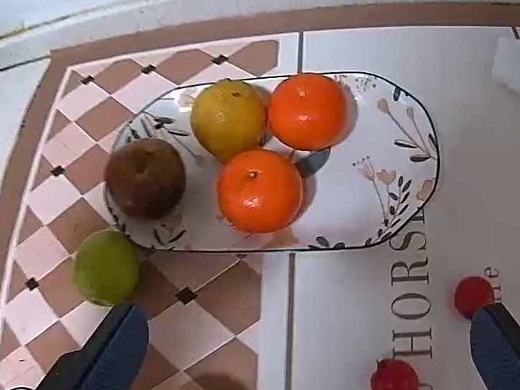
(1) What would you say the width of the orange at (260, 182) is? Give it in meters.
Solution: 0.060
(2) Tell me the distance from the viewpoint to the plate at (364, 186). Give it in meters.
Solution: 0.339
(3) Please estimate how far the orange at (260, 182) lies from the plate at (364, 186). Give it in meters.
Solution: 0.085
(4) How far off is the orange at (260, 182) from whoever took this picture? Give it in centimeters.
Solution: 30.0
